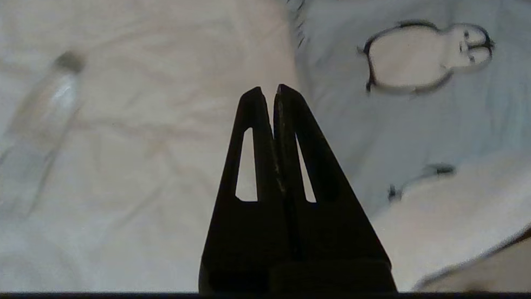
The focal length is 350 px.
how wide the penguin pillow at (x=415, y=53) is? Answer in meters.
Close to 0.067 m.

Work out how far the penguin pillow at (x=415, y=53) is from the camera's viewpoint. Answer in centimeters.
Its depth is about 33.4 cm.

